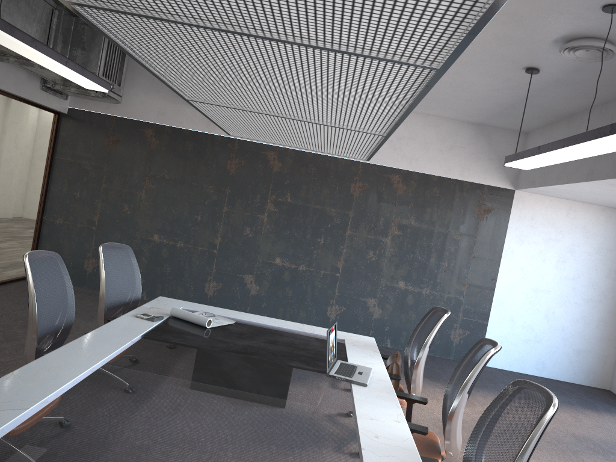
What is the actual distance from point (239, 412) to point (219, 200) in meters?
5.42

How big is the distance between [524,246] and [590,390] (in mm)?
2156

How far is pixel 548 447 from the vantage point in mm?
4881

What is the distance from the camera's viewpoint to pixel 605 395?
23.7 feet

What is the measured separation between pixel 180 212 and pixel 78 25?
2875 mm

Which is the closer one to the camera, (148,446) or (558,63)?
(148,446)

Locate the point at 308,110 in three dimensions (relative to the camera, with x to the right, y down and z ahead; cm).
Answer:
(1, -72, 318)

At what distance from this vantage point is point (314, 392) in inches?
116

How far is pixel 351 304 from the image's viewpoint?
7662mm

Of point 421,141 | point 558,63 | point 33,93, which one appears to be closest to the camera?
point 558,63

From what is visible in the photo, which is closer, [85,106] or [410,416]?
[410,416]

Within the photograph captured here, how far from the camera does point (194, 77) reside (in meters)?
2.84

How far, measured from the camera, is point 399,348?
766 cm

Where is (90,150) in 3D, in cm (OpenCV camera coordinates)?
(-314, -117, 770)

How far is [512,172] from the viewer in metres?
7.52

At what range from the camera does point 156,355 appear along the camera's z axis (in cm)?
307

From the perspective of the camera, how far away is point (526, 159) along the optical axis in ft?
14.2

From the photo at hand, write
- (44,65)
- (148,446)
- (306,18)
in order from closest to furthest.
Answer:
(306,18) < (148,446) < (44,65)

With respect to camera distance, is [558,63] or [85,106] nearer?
[558,63]

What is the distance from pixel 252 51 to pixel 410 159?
5702mm

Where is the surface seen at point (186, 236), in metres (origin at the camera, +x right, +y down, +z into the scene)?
(-1.76, 0.08, 7.70)

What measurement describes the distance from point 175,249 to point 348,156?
3.63 metres

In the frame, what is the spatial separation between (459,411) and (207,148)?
5635mm
